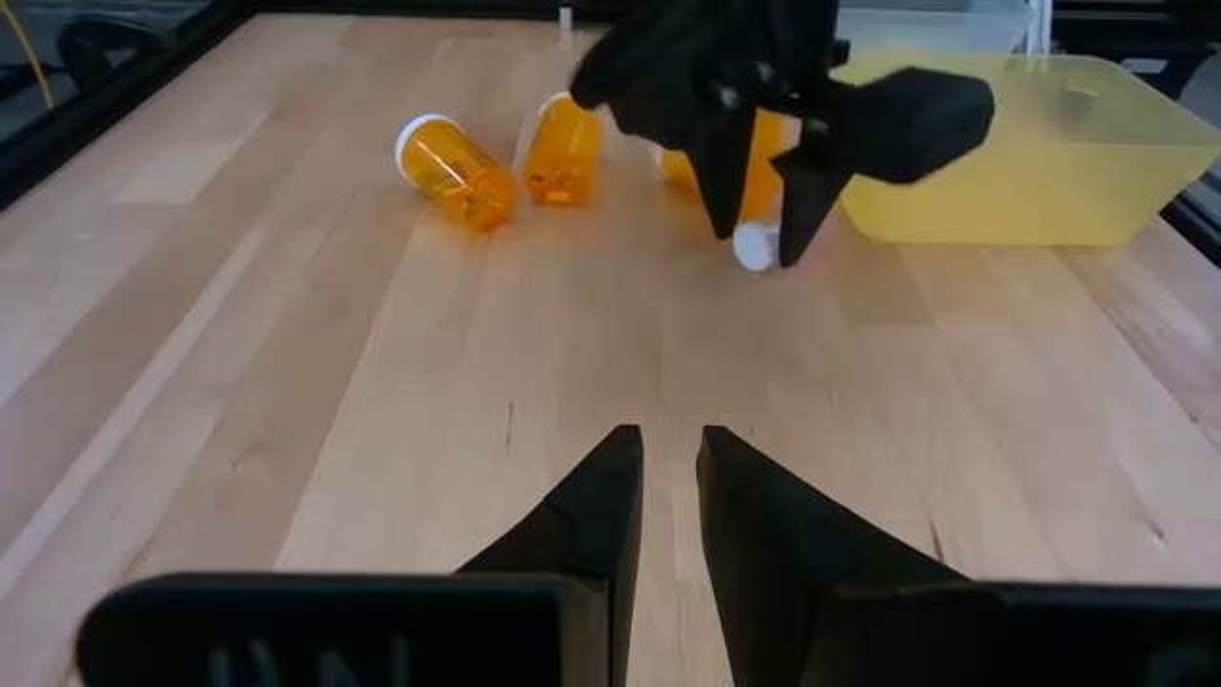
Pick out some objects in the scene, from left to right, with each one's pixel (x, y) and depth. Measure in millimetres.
clear plastic container: [434, 153], 351 mm
clear plastic container: [559, 168], 368 mm
yellow plastic bin: [1076, 149], 315 mm

